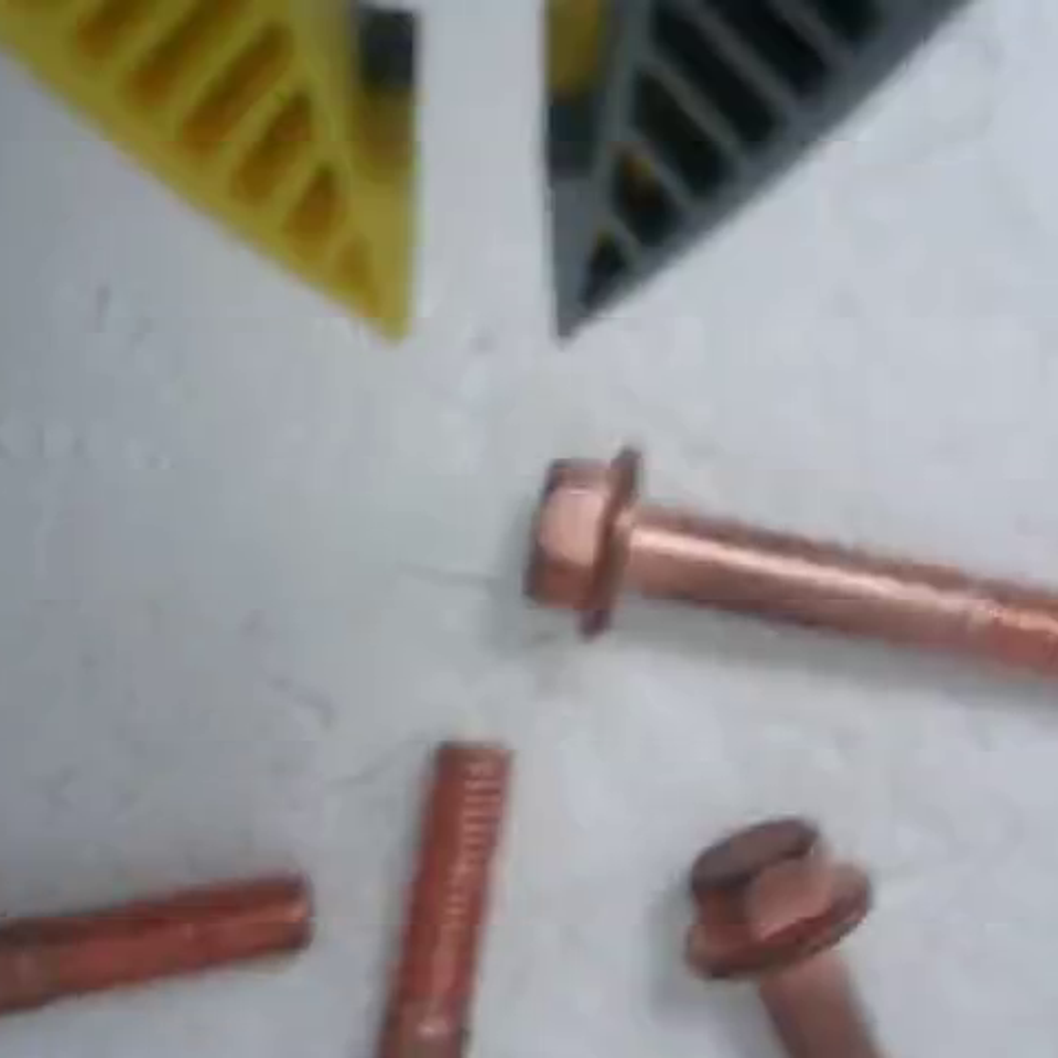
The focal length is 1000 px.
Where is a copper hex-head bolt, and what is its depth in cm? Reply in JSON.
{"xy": [435, 975], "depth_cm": 20.5}
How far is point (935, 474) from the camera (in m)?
0.222
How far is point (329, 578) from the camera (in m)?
0.225
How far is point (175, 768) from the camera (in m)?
0.221
